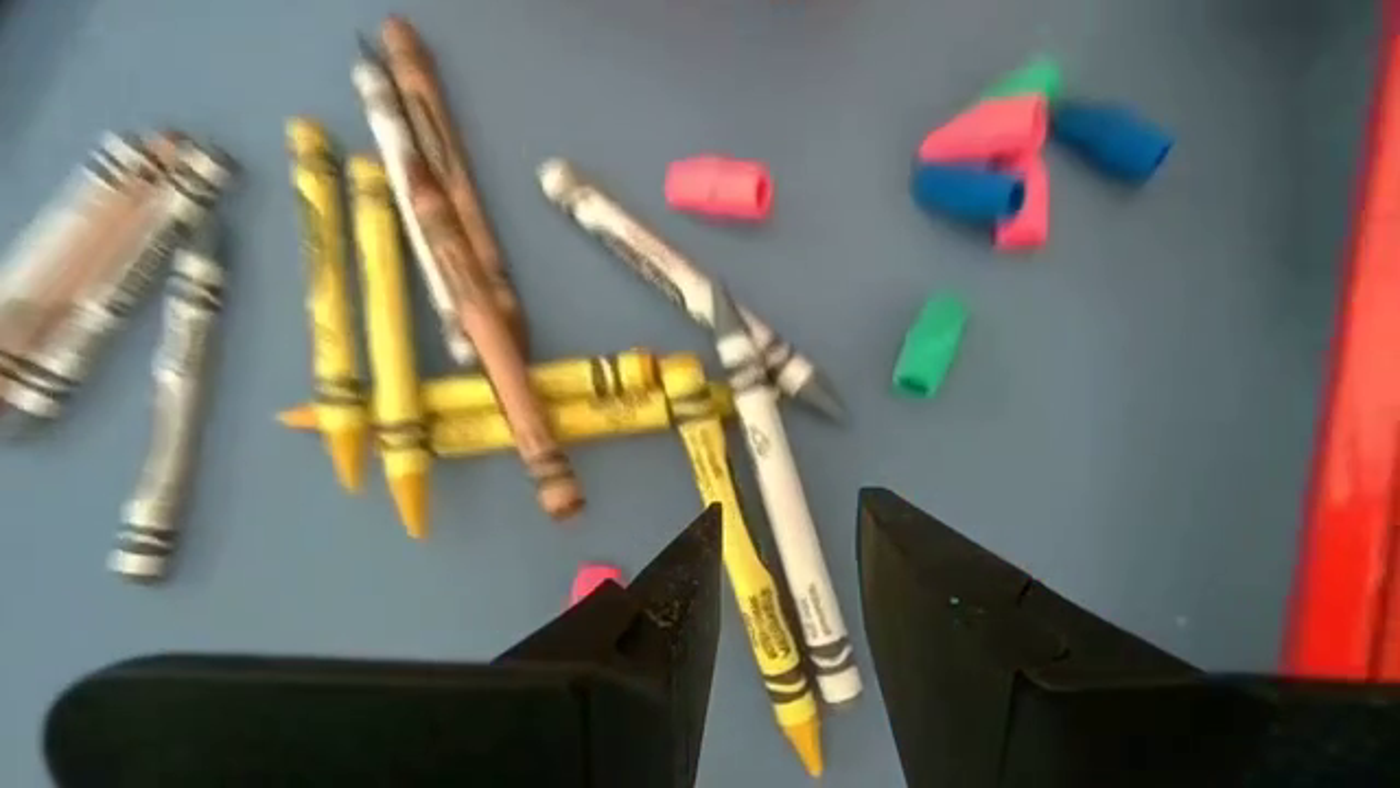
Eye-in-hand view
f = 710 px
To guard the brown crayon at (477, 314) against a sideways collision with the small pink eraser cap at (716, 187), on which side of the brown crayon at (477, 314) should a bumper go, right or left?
right
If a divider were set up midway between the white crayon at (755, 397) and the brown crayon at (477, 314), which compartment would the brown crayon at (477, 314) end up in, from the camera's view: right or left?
left
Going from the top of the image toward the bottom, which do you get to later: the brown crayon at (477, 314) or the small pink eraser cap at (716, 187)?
the brown crayon
